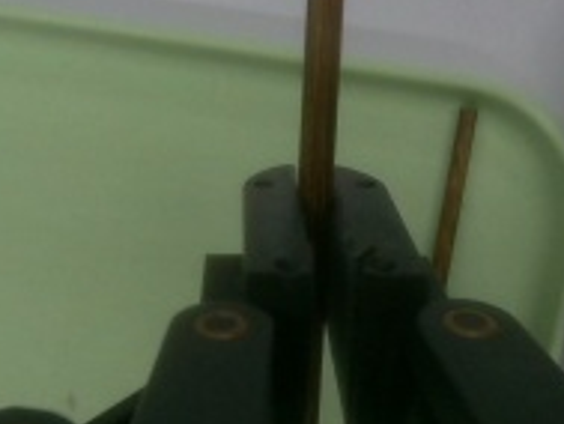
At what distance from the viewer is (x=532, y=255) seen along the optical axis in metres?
0.17

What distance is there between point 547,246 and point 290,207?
9.8 cm

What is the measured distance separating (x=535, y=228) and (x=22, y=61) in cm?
14.7

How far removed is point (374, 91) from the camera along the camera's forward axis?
0.540 feet

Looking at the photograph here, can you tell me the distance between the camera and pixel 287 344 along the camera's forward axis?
3.09 inches

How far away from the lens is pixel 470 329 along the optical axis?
70 mm

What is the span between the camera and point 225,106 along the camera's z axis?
0.17 metres

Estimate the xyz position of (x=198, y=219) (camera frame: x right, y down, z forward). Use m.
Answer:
(-0.024, 0.002, 0.183)

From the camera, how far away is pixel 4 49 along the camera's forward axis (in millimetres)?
181

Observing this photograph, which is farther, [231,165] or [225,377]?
[231,165]

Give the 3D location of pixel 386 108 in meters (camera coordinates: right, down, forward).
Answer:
(0.026, -0.026, 0.165)

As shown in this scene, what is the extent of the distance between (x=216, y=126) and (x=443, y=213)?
6.4cm

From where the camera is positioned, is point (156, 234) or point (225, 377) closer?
point (225, 377)

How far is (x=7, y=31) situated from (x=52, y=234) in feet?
0.20

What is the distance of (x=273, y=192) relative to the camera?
0.10 metres

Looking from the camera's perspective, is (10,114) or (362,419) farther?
(10,114)

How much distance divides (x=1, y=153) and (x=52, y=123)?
19 millimetres

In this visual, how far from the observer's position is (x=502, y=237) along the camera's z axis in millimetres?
168

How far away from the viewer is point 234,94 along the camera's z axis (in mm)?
174

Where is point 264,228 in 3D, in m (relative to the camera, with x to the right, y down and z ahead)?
(-0.003, 0.002, 0.088)

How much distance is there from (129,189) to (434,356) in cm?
13.3
